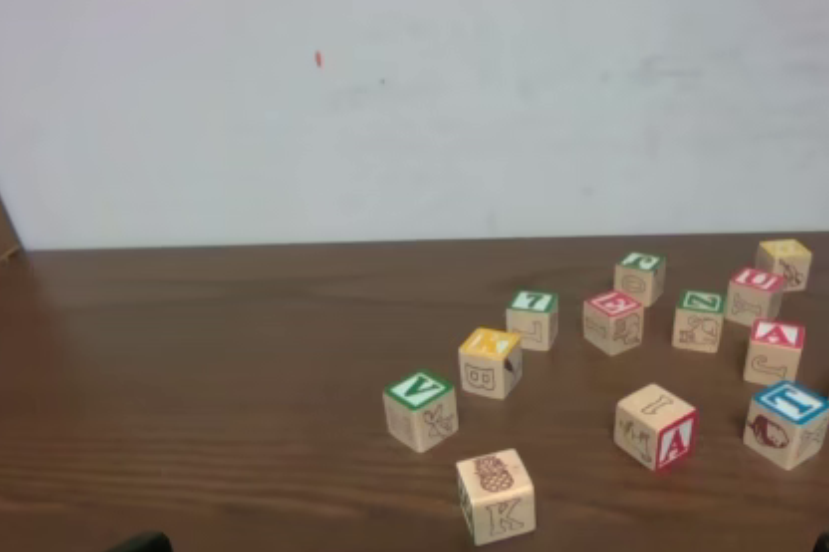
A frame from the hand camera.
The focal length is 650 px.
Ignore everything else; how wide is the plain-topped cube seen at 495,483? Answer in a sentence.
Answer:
Side to side, the width of the plain-topped cube seen at 495,483 is about 3.4 cm.
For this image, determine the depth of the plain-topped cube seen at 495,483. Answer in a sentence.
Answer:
Measured from the camera, the plain-topped cube seen at 495,483 is 29.9 cm away.
